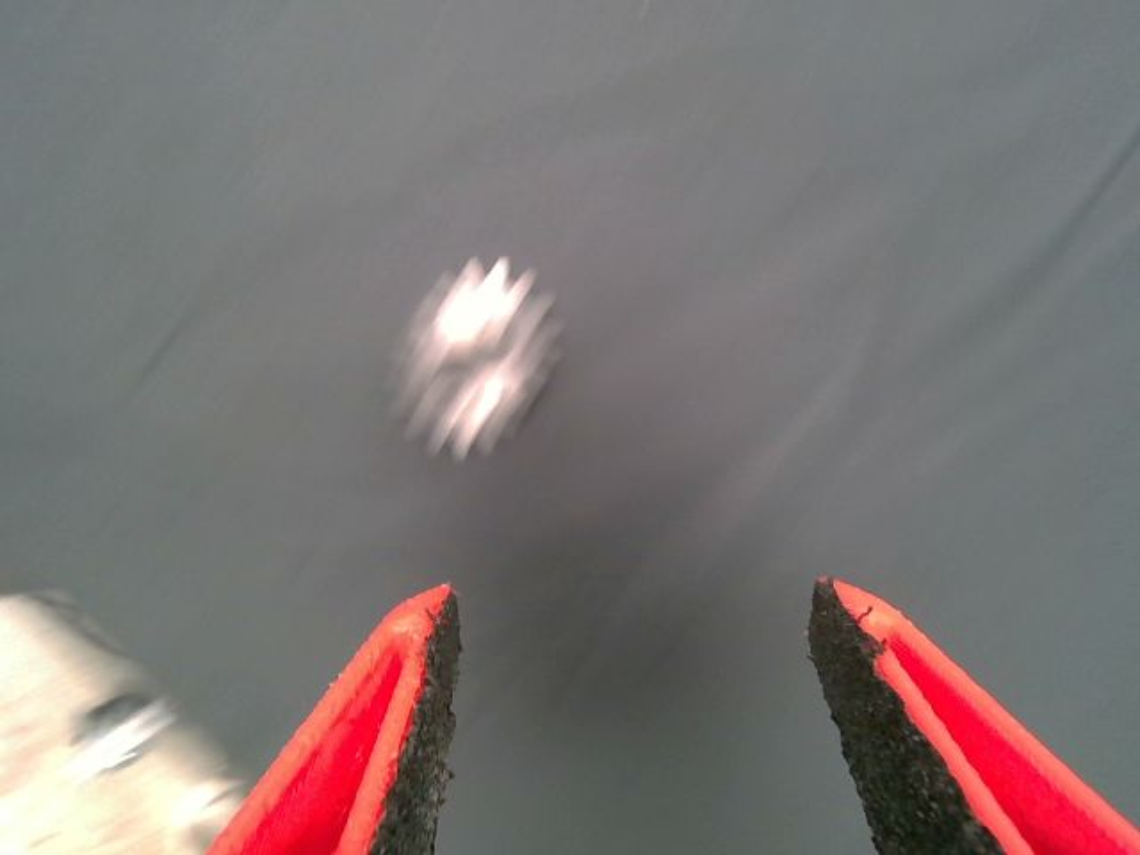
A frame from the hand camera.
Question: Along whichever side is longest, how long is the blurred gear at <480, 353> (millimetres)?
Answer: Around 63 mm long.

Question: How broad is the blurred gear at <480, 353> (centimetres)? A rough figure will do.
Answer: roughly 5 cm

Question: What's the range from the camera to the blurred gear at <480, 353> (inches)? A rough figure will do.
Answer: Close to 8 in.

